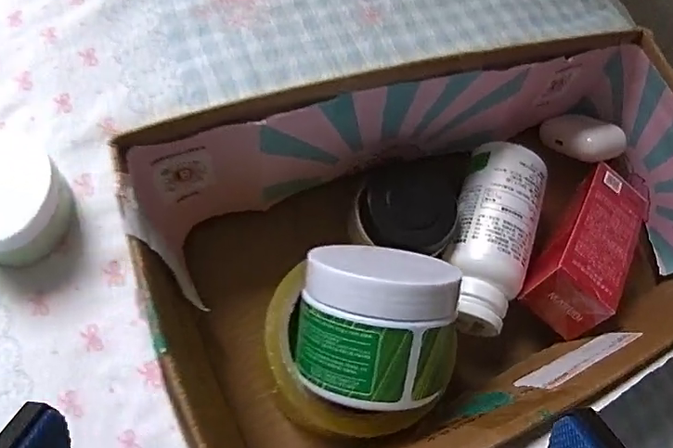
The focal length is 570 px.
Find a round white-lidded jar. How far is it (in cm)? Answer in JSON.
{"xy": [375, 326], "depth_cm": 22.1}
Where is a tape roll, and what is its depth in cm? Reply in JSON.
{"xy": [308, 410], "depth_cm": 25.5}
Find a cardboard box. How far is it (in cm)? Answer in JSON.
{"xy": [581, 268], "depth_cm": 27.5}
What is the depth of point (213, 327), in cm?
29.9
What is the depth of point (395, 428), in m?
0.259
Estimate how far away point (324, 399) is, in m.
0.256
